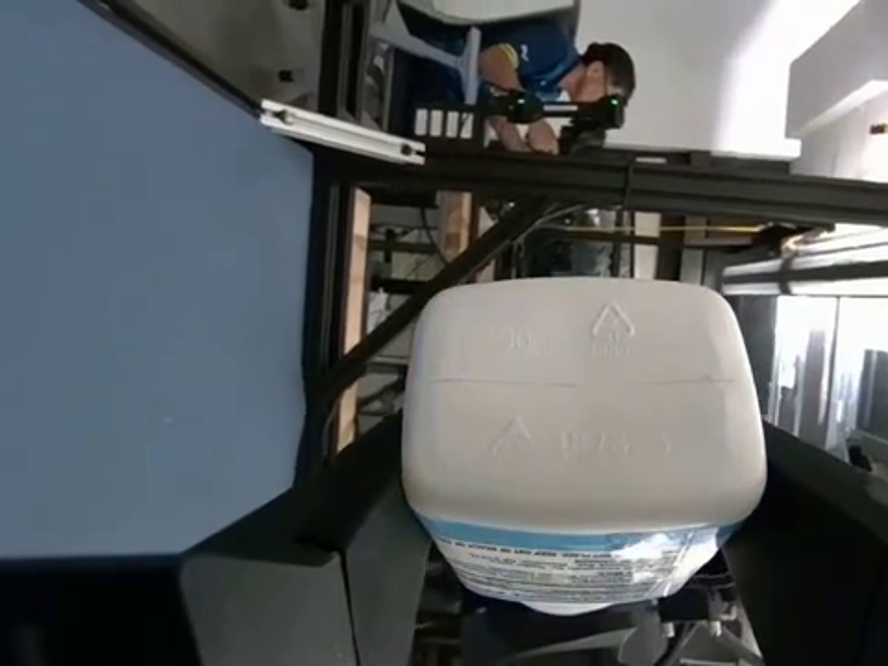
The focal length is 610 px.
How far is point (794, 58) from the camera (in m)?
2.765
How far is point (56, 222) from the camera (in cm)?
27.5
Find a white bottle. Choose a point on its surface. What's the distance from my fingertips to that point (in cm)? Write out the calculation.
Where the fingertips would meet: pixel (585, 433), depth ≈ 10.9 cm
White bottle: pixel (587, 444), depth ≈ 7.8 cm
Forward = object depth - fingertip depth = 7.8 - 10.9 = -3.1 cm
Right of the fingertips ≈ -0.3 cm
Down from the fingertips ≈ -0.4 cm
Straight-line distance = √(forward² + right² + down²) = √((-3.1)² + (-0.3)² + (-0.4)²) = 3.1 cm
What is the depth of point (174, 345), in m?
0.371
